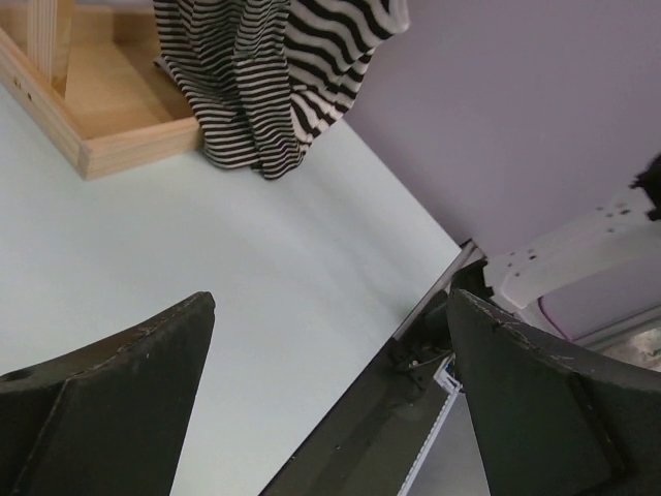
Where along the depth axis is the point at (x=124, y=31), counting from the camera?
61.5 cm

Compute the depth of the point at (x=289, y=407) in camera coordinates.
44.9 cm

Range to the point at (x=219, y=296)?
47.8 cm

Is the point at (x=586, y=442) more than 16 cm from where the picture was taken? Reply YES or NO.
NO

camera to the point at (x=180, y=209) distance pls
51.5 cm

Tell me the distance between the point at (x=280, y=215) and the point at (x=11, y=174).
32.0 cm

